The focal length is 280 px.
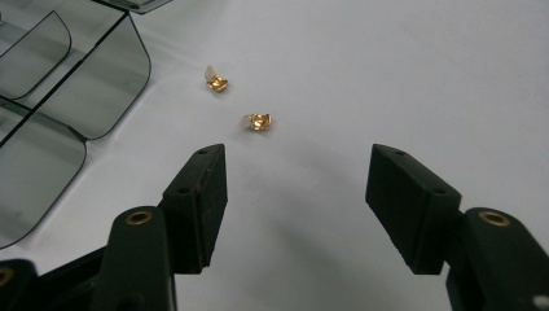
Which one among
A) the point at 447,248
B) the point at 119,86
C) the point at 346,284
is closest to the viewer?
the point at 447,248

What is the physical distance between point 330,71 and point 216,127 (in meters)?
0.08

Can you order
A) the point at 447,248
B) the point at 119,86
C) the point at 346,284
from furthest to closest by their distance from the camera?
the point at 119,86, the point at 346,284, the point at 447,248

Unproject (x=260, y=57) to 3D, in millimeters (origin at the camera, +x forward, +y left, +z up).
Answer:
(185, 8, 65)

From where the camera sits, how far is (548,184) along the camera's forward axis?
0.504ft

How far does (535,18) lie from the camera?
0.683 feet

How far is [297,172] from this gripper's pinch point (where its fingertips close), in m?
0.04

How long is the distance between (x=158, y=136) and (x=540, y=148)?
8.70 inches

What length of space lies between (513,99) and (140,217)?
0.22 metres

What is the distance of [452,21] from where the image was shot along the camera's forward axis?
0.673 ft

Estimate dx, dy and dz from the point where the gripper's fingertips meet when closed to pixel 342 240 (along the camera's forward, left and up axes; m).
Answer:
(0.026, -0.025, -0.033)

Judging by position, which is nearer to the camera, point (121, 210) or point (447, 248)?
point (447, 248)

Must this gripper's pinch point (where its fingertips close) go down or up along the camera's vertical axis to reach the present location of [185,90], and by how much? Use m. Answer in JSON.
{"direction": "up", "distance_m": 0.049}

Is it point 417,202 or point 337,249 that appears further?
point 337,249

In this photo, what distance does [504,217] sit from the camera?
0.07 m

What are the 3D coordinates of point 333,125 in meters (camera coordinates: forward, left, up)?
(0.165, -0.035, 0.018)

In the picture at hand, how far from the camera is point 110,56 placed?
0.14 m

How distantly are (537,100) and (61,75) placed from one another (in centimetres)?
29.9

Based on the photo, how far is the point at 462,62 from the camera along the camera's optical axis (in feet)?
0.62

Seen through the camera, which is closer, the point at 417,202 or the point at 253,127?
the point at 417,202

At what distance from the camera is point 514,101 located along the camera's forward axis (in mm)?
176

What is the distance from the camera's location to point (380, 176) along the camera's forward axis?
0.305ft

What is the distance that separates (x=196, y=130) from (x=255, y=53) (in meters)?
0.07

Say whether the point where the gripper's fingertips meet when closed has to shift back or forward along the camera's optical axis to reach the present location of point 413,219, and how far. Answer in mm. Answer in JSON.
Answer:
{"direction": "back", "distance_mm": 38}

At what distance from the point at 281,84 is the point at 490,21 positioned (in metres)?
0.17

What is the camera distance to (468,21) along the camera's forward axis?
205 millimetres

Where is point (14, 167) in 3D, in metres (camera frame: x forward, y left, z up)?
(0.120, 0.111, -0.005)
